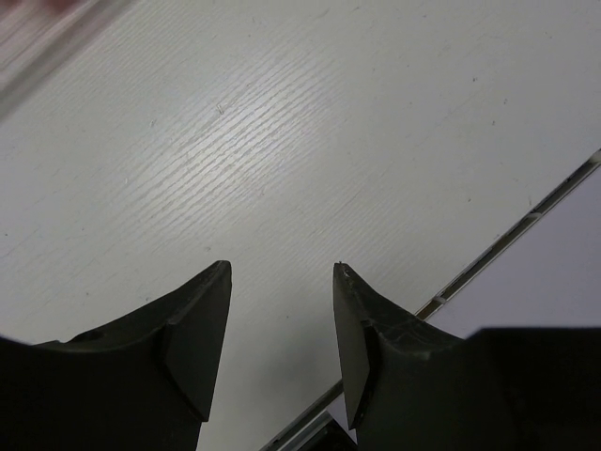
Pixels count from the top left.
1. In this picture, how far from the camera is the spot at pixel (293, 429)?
26.4 centimeters
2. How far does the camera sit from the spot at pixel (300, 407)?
26.4 centimeters
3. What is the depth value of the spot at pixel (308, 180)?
26.5 centimeters
